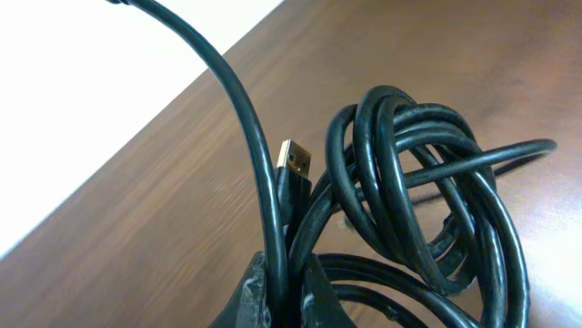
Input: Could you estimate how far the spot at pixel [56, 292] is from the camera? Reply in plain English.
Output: Looks like 37 centimetres.
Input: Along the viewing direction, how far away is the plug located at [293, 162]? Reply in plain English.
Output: The depth is 11 centimetres.
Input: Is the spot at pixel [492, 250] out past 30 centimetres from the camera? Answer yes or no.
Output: No.
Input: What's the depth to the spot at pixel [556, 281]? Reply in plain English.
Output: Estimated at 26 centimetres.
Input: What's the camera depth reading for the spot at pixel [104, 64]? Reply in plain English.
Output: Looks like 40 centimetres.
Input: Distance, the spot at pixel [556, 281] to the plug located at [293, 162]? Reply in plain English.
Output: About 30 centimetres, straight-line.
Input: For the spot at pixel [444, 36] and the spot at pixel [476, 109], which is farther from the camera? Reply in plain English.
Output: the spot at pixel [444, 36]
